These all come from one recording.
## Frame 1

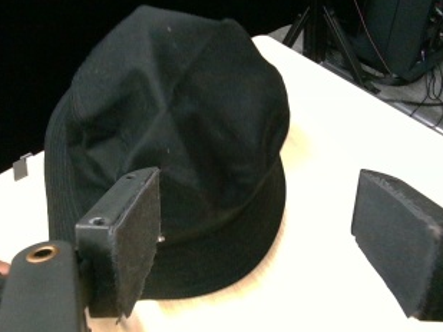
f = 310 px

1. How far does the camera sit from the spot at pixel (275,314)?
About 31.7 centimetres.
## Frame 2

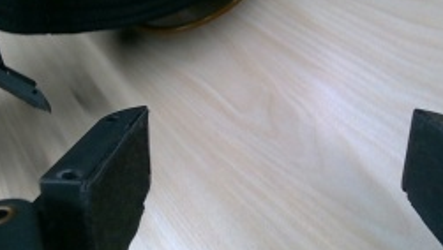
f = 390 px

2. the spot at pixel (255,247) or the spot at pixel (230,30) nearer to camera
The spot at pixel (255,247).
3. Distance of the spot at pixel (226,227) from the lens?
About 23.6 centimetres.
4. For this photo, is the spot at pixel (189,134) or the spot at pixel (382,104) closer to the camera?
The spot at pixel (382,104).
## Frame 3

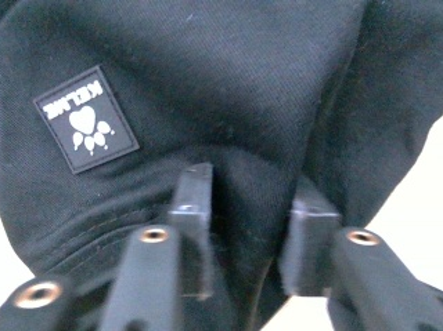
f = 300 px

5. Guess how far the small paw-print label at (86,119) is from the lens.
About 10.1 centimetres.
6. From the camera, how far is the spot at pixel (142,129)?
About 9.7 centimetres.
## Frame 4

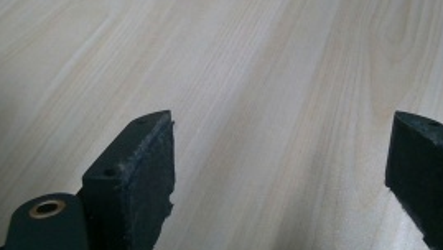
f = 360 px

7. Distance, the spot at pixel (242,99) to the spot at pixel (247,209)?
About 5.5 centimetres.
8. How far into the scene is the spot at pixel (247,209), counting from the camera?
About 14.8 centimetres.
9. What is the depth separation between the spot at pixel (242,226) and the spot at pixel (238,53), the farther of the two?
About 4.7 centimetres.
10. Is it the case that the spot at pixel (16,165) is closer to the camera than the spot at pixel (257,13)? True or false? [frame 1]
True.
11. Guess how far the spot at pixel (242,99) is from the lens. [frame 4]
About 17.6 centimetres.
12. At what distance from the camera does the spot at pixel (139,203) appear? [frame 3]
About 10.2 centimetres.
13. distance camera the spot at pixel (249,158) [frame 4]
About 16.0 centimetres.
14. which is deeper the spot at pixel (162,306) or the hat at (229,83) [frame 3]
The hat at (229,83).
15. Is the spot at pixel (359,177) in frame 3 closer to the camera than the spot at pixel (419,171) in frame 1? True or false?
True.
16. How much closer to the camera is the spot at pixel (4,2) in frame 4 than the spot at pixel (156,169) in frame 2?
5.0 centimetres.
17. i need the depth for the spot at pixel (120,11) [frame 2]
About 26.5 centimetres.
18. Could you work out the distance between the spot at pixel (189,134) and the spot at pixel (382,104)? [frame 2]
About 13.3 centimetres.
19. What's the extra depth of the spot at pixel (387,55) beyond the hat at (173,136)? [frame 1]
About 112.8 centimetres.
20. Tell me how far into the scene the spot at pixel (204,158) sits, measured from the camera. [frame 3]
About 9.6 centimetres.
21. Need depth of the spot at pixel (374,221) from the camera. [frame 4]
About 14.0 centimetres.
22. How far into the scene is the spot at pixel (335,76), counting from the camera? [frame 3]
About 8.5 centimetres.
